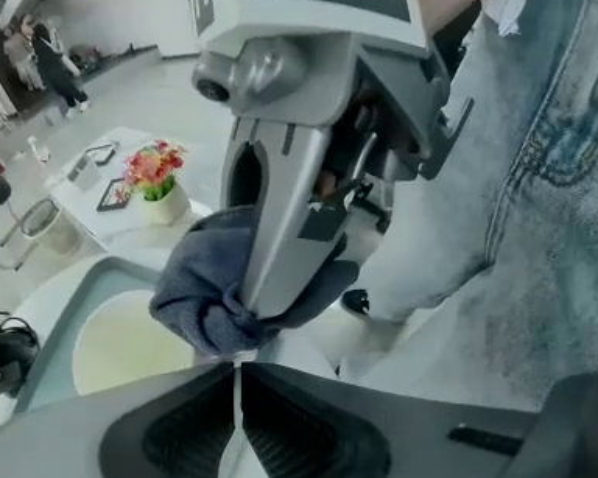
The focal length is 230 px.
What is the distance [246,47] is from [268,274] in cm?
11.7

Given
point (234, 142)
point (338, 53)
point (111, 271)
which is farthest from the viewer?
point (111, 271)

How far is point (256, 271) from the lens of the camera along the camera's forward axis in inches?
4.63

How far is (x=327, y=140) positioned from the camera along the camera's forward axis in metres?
0.10

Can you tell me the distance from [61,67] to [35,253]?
328.4cm

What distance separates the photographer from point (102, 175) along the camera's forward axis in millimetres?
680

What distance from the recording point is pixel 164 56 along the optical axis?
318.9 cm

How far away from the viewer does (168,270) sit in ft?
0.40

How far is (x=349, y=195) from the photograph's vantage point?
0.12 m

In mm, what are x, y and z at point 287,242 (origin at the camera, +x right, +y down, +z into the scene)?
(-5, 1, 110)

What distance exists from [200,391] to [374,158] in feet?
0.45

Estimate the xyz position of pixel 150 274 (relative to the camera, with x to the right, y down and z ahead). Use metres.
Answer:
(-0.165, 0.041, 0.227)

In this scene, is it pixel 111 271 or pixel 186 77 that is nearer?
pixel 111 271

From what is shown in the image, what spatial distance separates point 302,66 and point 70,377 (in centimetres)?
32.7

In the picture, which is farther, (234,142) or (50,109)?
(50,109)

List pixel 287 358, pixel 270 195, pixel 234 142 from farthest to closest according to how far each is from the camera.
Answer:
pixel 287 358 → pixel 234 142 → pixel 270 195

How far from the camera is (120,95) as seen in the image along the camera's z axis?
2442mm

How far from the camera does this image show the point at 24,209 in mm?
1174

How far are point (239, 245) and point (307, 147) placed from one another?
0.07 metres

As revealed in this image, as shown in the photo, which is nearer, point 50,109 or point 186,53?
point 50,109

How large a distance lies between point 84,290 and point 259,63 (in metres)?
0.30

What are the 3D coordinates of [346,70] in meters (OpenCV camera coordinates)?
(0.020, -0.062, 0.080)

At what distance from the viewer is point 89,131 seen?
1.90 m
